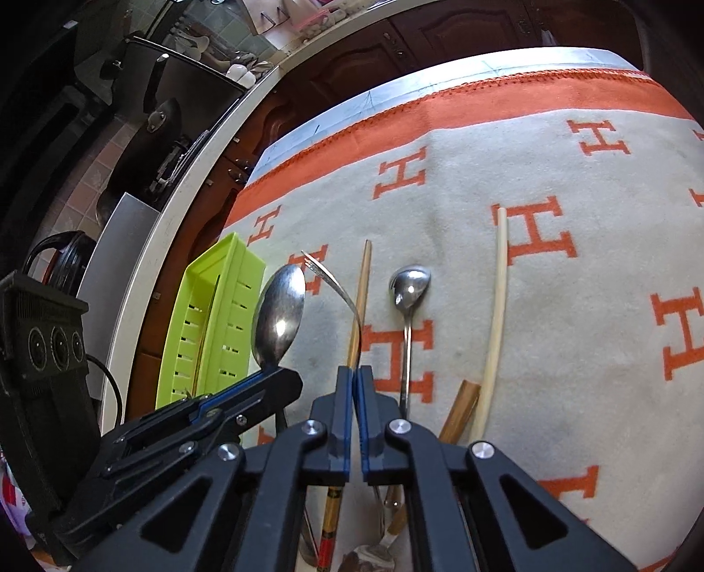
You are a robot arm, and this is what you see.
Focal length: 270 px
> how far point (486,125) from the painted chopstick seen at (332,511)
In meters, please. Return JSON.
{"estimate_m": 0.297}
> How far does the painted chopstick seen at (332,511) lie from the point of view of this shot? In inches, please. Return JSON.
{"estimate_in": 4.8}
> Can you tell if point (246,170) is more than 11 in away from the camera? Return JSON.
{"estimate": true}
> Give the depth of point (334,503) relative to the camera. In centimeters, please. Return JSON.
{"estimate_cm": 12.5}
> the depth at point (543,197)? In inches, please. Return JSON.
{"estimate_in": 4.9}
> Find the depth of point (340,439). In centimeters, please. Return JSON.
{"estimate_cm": 7.3}
